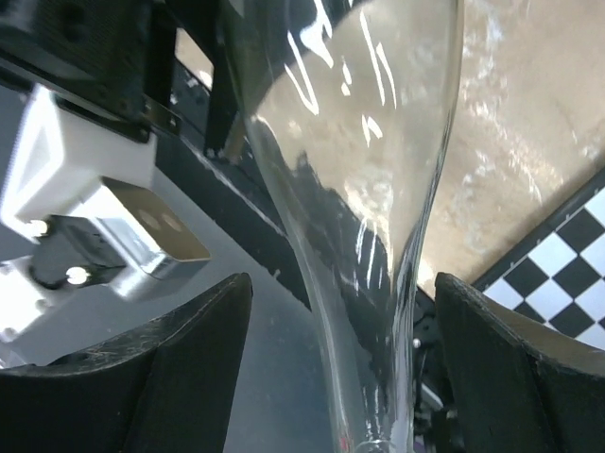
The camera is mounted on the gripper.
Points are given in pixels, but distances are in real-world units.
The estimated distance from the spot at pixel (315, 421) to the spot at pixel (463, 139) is 39.7cm.
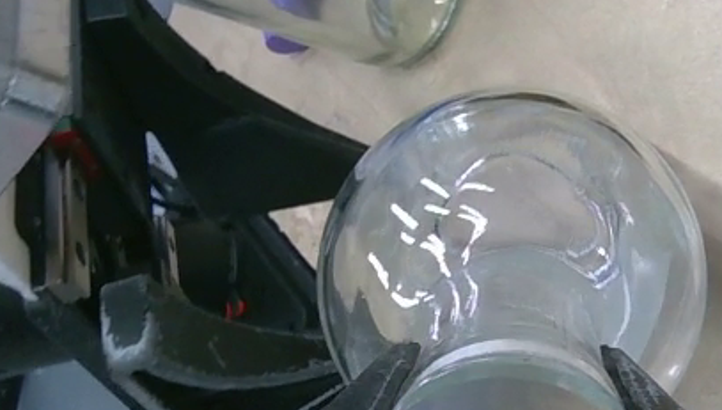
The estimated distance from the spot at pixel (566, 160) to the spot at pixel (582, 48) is 18.1cm.
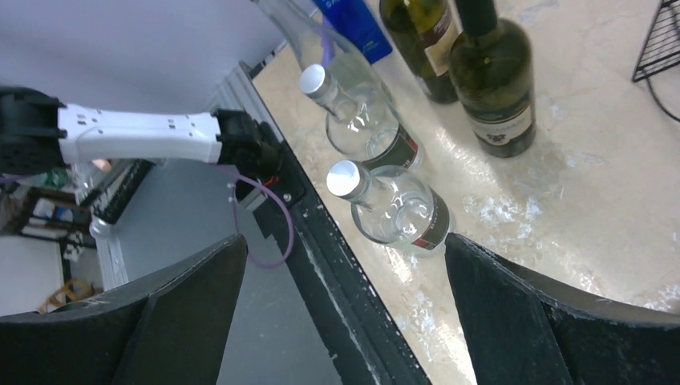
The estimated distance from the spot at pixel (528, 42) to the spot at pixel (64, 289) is 303.2cm.
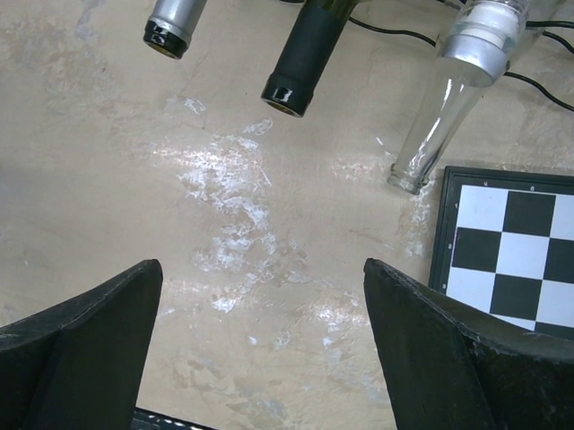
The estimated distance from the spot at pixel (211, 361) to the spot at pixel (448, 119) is 32.8cm.
